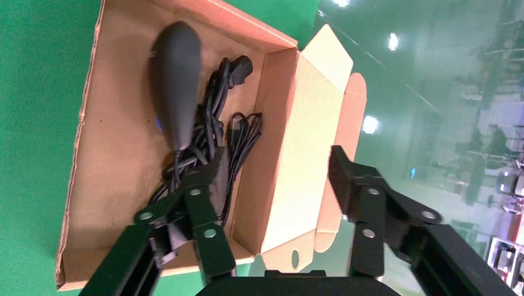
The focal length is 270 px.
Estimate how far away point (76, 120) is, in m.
0.215
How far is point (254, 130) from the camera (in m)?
0.315
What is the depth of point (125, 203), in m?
0.247
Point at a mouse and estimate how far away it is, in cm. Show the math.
Pixel: (177, 81)
Edges: (175, 22), (175, 150)
Size in the image = 150 - 22 = 128 px
Real size ≈ 11.1 cm
Depth = focal length · real size / size in the image = 270 · 11.1 / 128 = 23.4 cm
